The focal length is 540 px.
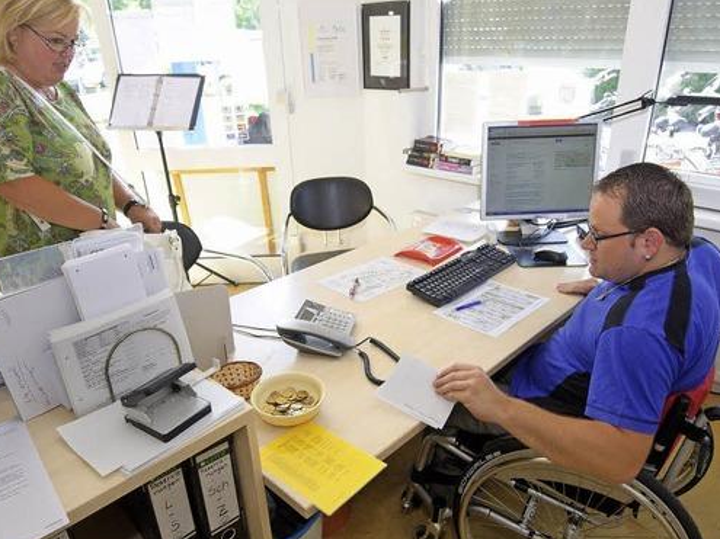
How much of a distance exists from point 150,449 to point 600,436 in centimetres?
82

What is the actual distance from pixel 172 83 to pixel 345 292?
1.68 meters

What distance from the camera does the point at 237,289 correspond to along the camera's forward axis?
11.4ft

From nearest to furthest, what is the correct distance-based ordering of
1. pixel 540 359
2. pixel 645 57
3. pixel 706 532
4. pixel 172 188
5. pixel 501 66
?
1. pixel 540 359
2. pixel 706 532
3. pixel 645 57
4. pixel 501 66
5. pixel 172 188

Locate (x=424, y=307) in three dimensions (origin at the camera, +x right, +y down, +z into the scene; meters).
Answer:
(0.19, 0.11, 1.61)

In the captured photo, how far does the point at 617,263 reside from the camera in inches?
49.2

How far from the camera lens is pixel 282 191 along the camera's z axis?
10.9ft

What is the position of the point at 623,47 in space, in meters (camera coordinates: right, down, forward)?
(1.11, -0.94, 2.36)

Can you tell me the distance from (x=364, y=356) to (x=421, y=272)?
0.59 m

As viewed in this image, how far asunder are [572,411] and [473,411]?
303 mm

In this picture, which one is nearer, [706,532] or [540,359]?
[540,359]

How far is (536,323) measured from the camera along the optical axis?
60.1 inches

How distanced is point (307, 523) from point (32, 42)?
4.96ft

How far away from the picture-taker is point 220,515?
996 millimetres

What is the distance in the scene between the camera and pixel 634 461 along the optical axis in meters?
1.05

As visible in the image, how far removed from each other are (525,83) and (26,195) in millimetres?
2269

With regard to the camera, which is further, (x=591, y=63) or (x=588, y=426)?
(x=591, y=63)

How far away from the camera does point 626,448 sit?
41.1 inches

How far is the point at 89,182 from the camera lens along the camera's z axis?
166cm

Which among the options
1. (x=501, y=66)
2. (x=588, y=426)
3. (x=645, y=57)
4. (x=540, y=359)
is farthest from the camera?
(x=501, y=66)

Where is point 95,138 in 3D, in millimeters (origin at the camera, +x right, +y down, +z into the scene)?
(-887, -438, 1761)

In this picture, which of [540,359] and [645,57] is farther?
[645,57]

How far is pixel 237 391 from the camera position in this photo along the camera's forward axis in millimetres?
1181
